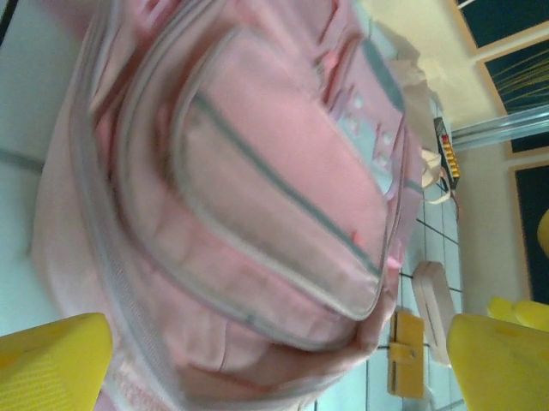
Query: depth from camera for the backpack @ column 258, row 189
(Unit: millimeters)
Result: 210
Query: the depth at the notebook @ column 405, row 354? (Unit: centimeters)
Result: 44.1
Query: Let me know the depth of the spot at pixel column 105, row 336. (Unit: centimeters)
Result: 9.2
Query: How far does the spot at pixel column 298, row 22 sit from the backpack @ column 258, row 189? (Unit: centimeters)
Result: 16.9
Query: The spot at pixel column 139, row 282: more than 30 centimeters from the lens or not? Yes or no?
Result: no
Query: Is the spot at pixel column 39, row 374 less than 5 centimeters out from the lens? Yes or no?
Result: no
